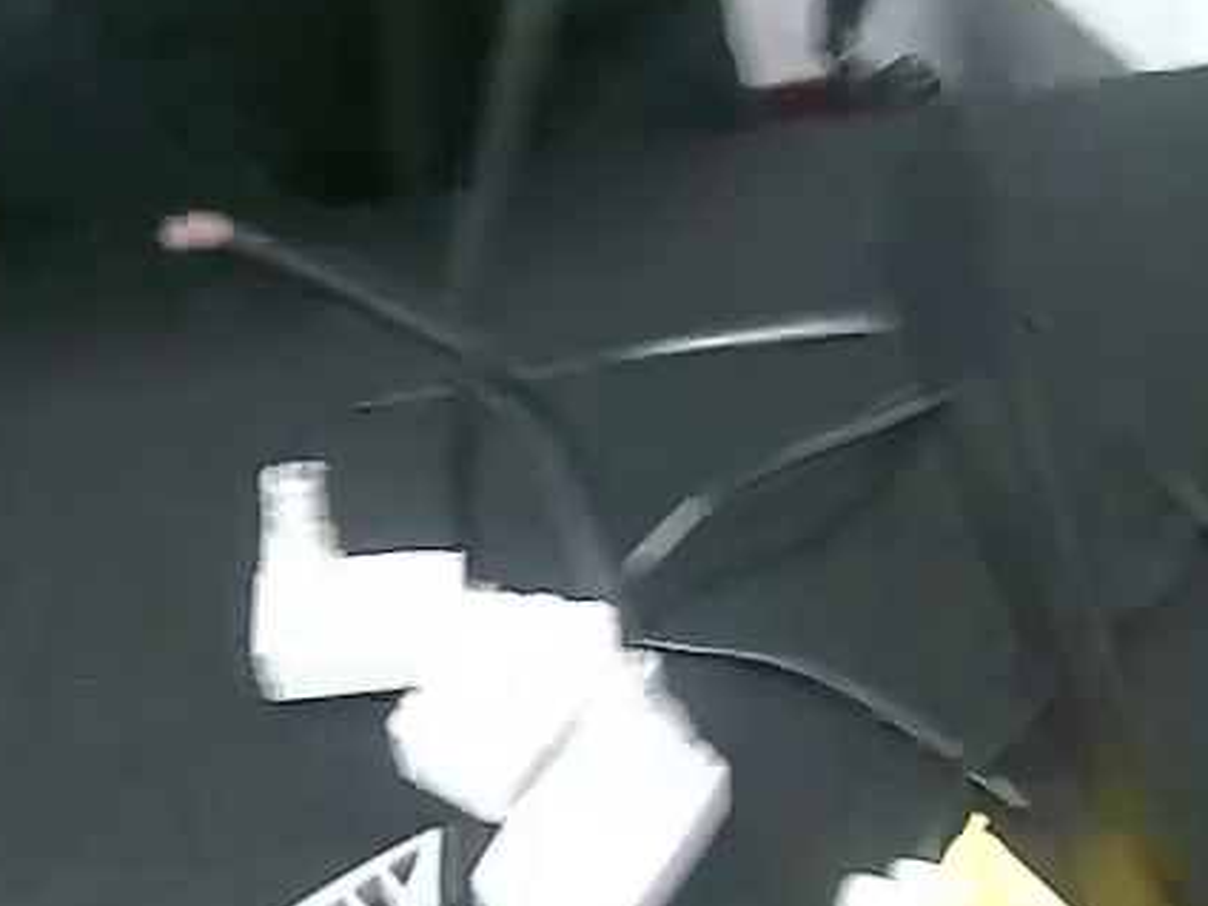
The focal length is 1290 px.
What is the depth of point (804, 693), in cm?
29.5
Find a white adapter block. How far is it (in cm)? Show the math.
Position in the image: (511, 679)
Edges: (440, 793), (559, 599)
Apparent span = √((559 − 440)² + (793 − 599)²) = 228 px
Physical span ≈ 5.2 cm
Distance = focal length × physical span / apparent span = 1290 × 5.2 / 228 = 29.4 cm
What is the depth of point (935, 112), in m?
0.44
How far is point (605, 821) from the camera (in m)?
0.25
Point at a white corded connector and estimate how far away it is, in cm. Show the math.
Position in the image: (613, 824)
Edges: (532, 780), (680, 883)
Apparent span = √((680 − 532)² + (883 − 780)²) = 180 px
Physical span ≈ 3.7 cm
Distance = focal length × physical span / apparent span = 1290 × 3.7 / 180 = 26.5 cm
